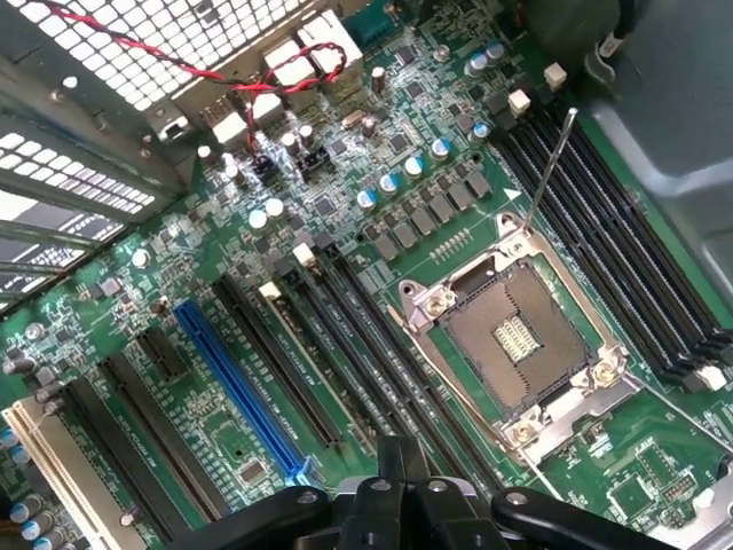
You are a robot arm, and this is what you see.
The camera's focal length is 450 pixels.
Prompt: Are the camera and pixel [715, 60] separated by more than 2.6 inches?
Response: yes

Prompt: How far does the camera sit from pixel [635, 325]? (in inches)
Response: Somewhere near 8.2 inches.

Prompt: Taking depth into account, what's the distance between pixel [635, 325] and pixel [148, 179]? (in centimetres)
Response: approx 22.4 centimetres

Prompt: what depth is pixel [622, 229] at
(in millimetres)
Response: Close to 208 millimetres.

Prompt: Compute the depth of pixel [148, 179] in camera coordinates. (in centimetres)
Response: Around 17.9 centimetres.

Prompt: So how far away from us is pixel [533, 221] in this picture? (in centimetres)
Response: Roughly 21.3 centimetres.

